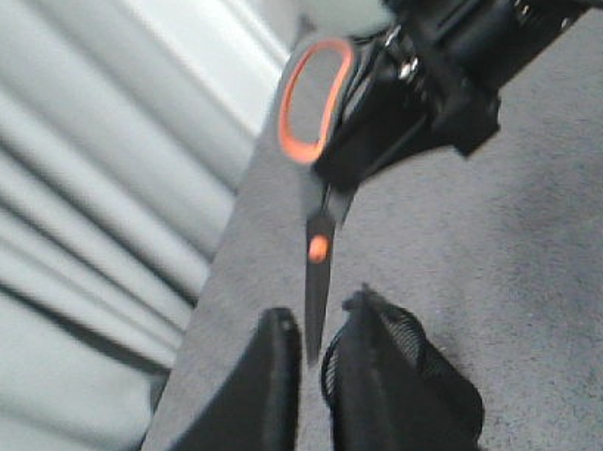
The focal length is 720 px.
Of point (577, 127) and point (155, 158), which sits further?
point (155, 158)

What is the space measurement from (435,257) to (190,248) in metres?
0.356

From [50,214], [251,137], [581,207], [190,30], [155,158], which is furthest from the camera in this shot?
[251,137]

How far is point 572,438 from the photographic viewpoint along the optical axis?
0.507 meters

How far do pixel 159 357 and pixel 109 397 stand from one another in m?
0.069

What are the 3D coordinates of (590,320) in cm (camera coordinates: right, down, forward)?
(21.7, 7.1, 55.2)

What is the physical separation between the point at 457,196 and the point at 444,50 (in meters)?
0.435

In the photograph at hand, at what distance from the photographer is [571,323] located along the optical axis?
0.560m

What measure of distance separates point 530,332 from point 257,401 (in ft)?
1.735

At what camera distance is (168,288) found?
2.949 ft

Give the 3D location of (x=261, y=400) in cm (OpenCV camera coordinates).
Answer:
(-0.5, 2.0, 8.8)

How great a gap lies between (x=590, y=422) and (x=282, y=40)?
31.29 inches

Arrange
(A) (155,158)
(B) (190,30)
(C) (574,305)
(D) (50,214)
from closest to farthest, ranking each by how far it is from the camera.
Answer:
(C) (574,305), (D) (50,214), (A) (155,158), (B) (190,30)

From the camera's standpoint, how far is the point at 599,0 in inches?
11.17

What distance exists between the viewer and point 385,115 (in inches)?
12.73

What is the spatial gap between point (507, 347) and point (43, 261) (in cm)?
45.7

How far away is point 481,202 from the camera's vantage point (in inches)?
27.51

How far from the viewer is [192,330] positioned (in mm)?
843

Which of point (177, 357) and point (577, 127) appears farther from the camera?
point (177, 357)

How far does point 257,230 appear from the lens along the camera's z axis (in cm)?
90.2

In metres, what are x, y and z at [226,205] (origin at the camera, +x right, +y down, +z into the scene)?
(-0.102, -0.027, 0.991)

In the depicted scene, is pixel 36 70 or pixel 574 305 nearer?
pixel 574 305

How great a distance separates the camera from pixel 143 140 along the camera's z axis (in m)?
0.897
